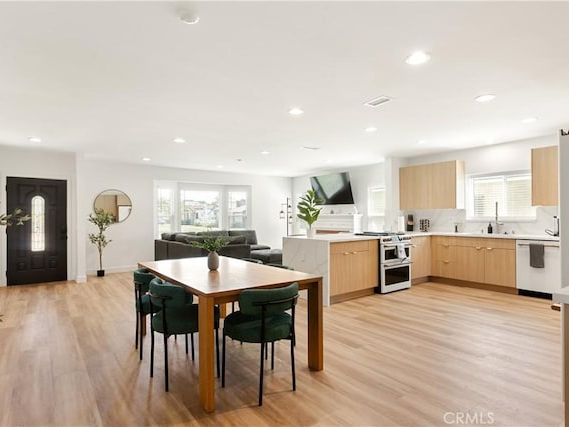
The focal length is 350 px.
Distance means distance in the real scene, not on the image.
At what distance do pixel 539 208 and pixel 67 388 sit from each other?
21.0 feet

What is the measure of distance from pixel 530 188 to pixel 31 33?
21.4 feet

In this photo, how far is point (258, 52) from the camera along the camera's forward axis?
255 centimetres

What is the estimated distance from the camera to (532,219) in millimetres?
5467

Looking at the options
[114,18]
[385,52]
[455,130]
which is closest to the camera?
[114,18]

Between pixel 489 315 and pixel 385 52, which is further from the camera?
pixel 489 315

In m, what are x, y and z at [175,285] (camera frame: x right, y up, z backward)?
(-0.81, -0.54, -2.63)

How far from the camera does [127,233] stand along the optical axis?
801 cm

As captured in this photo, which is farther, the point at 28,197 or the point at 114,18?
the point at 28,197

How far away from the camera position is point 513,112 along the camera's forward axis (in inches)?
159

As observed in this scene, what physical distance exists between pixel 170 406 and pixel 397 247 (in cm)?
423

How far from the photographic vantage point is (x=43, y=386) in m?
2.64

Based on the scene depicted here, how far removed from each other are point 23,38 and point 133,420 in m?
2.58

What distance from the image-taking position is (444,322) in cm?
395

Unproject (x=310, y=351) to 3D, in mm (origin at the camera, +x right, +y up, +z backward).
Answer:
(217, -1132, -2840)

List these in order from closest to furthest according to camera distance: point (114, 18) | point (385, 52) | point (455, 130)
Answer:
point (114, 18), point (385, 52), point (455, 130)

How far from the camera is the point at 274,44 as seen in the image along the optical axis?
2.43 m

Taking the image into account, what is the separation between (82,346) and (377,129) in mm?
4351

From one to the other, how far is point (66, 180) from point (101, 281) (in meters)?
2.04

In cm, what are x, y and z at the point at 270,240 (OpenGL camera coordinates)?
(-41, -81, -1049)

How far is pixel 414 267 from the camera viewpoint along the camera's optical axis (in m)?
5.99

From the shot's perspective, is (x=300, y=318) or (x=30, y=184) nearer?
(x=300, y=318)

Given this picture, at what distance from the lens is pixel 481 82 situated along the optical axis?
310 centimetres
